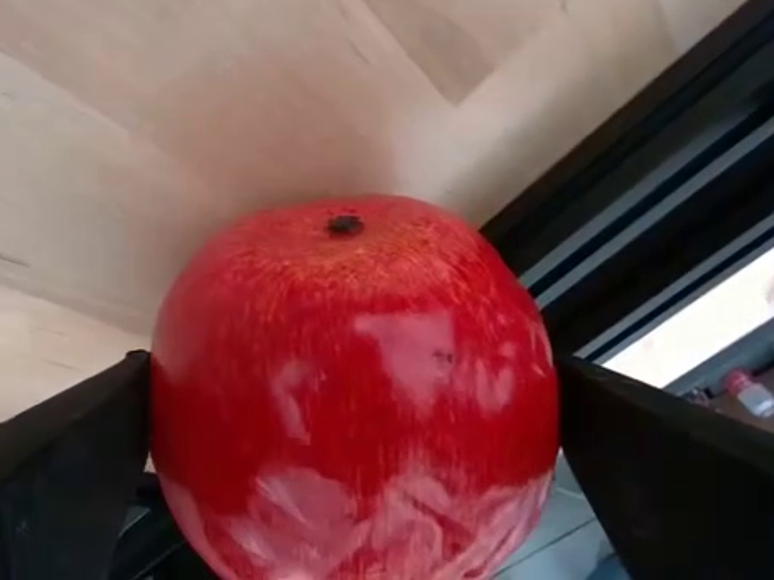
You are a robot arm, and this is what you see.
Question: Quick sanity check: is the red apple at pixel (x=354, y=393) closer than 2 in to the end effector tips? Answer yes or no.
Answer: yes

